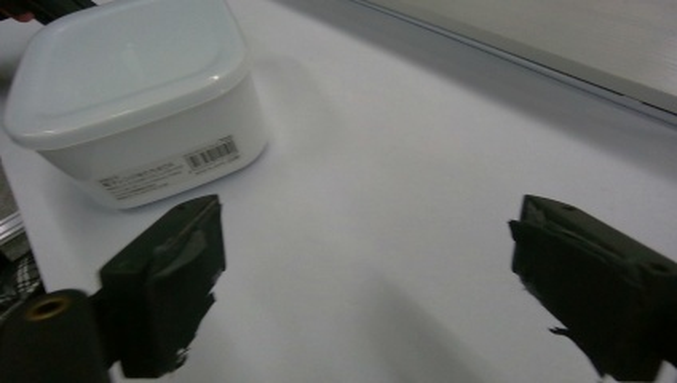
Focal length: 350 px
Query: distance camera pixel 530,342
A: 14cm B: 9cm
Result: A
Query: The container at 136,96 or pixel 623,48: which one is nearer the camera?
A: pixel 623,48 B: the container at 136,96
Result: B
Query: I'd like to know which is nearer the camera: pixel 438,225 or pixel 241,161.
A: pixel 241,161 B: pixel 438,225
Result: B
